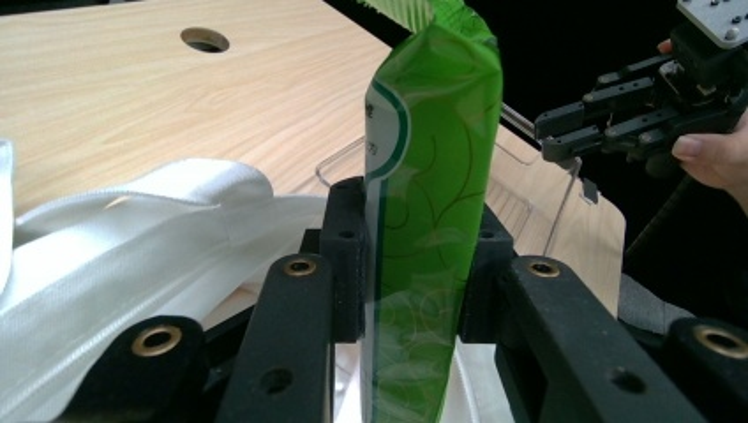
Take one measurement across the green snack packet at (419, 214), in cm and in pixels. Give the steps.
True size ≈ 2.3 cm
Edge pixels: (366, 214), (480, 215)
Apparent size = √((480 − 366)² + (215 − 214)²) = 114 px
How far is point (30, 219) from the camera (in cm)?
15.2
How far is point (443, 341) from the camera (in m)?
0.09
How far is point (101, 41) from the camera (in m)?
0.35
